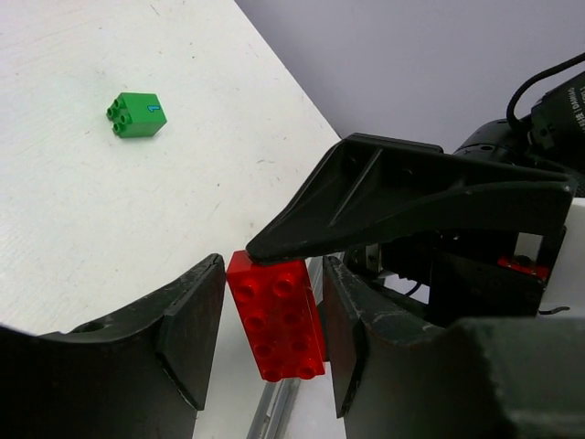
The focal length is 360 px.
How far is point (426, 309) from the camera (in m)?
0.203
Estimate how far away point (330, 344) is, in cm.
12.5
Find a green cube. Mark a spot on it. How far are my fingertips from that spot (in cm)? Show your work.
Where the fingertips would meet: at (272, 263), depth ~ 14.9 cm
Green cube: at (137, 114), depth ~ 34.1 cm
Forward = object depth - fingertip depth = 34.1 - 14.9 = 19.2 cm
Right of the fingertips ~ -13.6 cm
Down from the fingertips ~ -12.0 cm
Straight-line distance = sqrt(forward**2 + right**2 + down**2) = sqrt(19.2**2 + (-13.6)**2 + (-12.0)**2) = 26.4 cm
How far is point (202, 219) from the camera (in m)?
0.396
